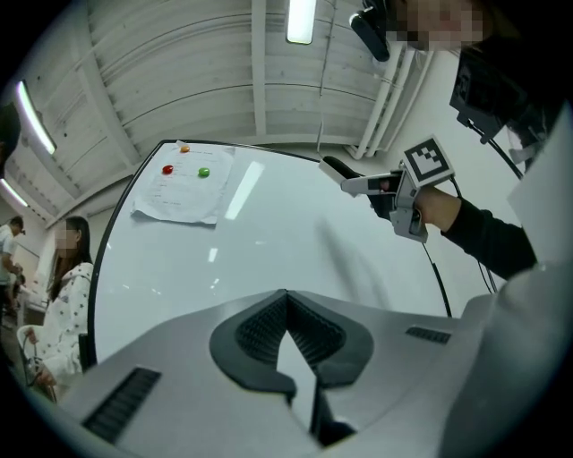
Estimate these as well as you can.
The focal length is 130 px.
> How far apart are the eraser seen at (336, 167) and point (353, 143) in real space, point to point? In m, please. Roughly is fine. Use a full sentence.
distance from the eraser seen at (336, 167) to point (353, 143) is roughly 1.76 meters
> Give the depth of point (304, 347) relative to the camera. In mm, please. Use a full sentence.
Point (304, 347) is at a depth of 78 millimeters.
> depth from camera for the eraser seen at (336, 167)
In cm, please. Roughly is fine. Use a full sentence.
The eraser seen at (336, 167) lies at roughly 26 centimeters from the camera.
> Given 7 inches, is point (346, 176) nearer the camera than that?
No.
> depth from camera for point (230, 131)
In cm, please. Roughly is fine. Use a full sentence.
The z-distance from the camera to point (230, 131) is 124 centimeters.
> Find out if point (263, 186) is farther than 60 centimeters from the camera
No.
